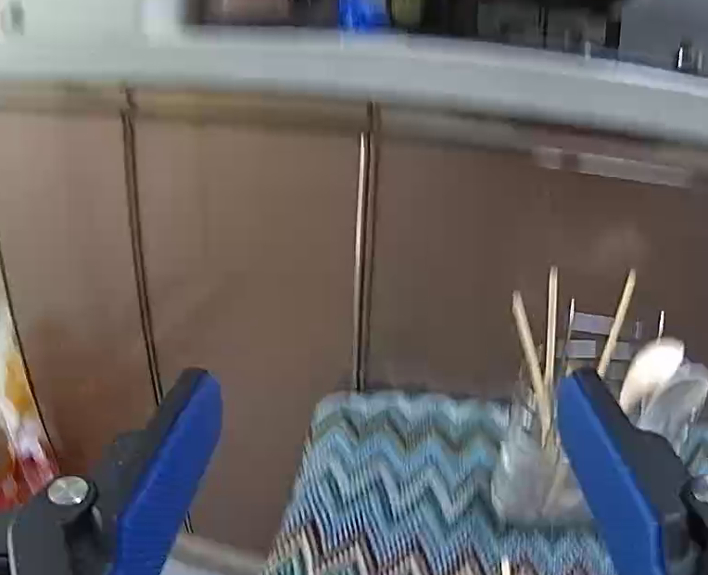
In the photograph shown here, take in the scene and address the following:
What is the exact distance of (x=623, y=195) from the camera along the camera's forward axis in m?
0.442

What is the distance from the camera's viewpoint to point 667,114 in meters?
0.397

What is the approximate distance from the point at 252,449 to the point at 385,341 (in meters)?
0.252

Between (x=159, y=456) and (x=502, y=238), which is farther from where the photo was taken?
(x=502, y=238)

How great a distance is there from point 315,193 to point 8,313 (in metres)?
0.544

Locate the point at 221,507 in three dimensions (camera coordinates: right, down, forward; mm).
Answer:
(-196, 324, 777)

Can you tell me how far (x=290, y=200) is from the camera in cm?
52.9

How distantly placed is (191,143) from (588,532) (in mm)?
506

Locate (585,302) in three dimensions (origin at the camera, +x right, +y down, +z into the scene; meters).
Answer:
(0.212, 0.017, 0.496)

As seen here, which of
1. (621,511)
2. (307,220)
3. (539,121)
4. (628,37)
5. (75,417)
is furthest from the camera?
(628,37)

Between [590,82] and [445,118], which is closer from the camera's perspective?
[590,82]

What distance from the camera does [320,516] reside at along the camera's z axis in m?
0.423

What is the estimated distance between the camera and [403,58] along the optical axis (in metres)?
0.439

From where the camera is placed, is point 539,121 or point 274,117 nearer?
point 539,121

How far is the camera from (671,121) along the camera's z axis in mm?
398

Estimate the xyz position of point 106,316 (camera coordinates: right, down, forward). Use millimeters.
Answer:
(-311, 42, 669)

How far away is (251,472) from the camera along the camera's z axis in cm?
71.8

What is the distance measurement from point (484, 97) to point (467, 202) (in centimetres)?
9.4

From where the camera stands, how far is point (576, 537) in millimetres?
408

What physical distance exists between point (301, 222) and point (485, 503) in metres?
0.304

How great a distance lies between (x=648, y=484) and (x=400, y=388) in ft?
1.709

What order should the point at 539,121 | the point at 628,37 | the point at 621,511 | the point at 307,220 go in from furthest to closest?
1. the point at 628,37
2. the point at 307,220
3. the point at 539,121
4. the point at 621,511

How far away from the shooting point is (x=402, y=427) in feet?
1.768
